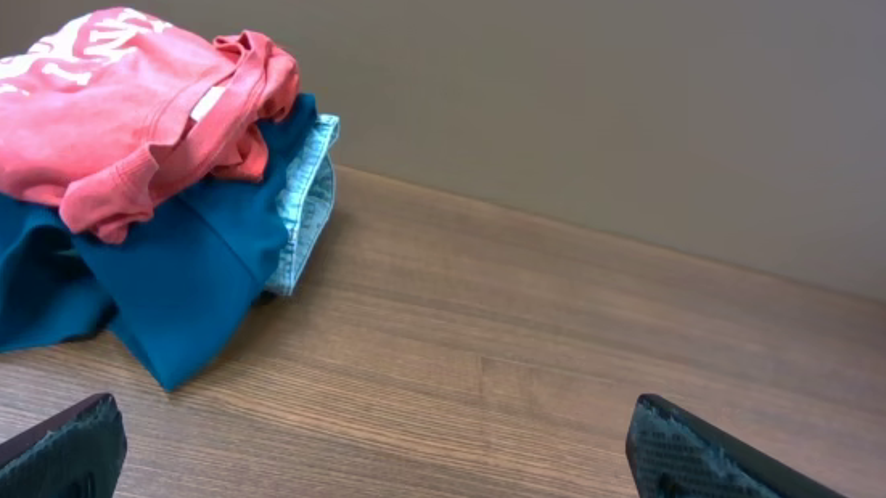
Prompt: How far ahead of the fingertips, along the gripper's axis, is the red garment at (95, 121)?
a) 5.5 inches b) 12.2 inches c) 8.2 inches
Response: c) 8.2 inches

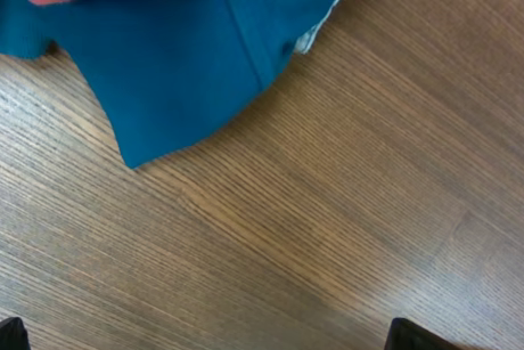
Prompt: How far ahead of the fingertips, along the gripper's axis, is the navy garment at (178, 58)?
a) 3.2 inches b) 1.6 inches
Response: a) 3.2 inches

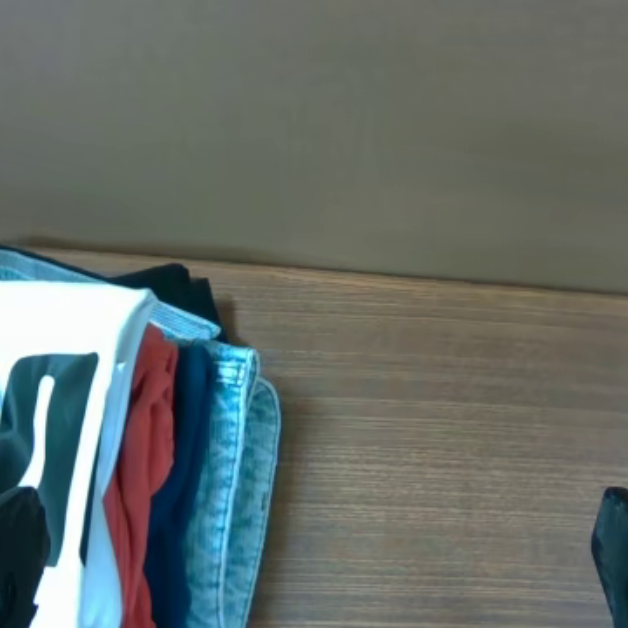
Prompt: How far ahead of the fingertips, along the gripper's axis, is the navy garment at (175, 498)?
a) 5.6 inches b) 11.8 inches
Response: a) 5.6 inches

